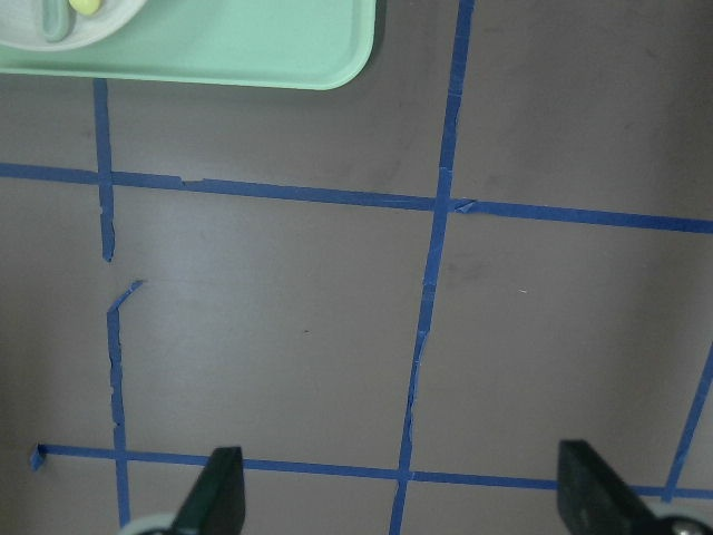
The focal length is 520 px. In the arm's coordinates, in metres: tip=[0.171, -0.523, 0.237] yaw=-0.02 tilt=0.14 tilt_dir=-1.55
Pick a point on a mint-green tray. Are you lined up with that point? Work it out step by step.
Mint-green tray: at (271, 44)
Where the gripper would land: (374, 270)
Offset right in the picture ≈ -0.066 m
Offset up in the picture ≈ 0.160 m
Picture right, in the arm's axes = (cos(yaw), sin(yaw)) = (cos(-0.02), sin(-0.02)) = (1.000, -0.020)
Picture up, in the arm's axes = (-sin(yaw), cos(yaw)) = (0.020, 1.000)
Move = offset right * picture right + offset up * picture up = -0.066 * (1.000, -0.020) + 0.160 * (0.020, 1.000) = (-0.063, 0.161) m
Goal = tip + move = (0.171, -0.523) + (-0.063, 0.161) = (0.108, -0.362) m
Distance to move = sqrt((-0.063)^2 + 0.161^2) = 0.173 m
Lined up (within 0.02 m)? 0.173 >= 0.02, so no
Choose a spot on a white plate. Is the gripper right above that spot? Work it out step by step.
White plate: at (16, 33)
Where the gripper would land: (374, 270)
Offset right in the picture ≈ -0.235 m
Offset up in the picture ≈ 0.169 m
Picture right, in the arm's axes = (cos(yaw), sin(yaw)) = (cos(-0.02), sin(-0.02)) = (1.000, -0.020)
Picture up, in the arm's axes = (-sin(yaw), cos(yaw)) = (0.020, 1.000)
Move = offset right * picture right + offset up * picture up = -0.235 * (1.000, -0.020) + 0.169 * (0.020, 1.000) = (-0.232, 0.174) m
Goal = tip + move = (0.171, -0.523) + (-0.232, 0.174) = (-0.061, -0.349) m
Distance to move = sqrt((-0.232)^2 + 0.174^2) = 0.290 m
Lined up (within 0.02 m)? 0.290 >= 0.02, so no
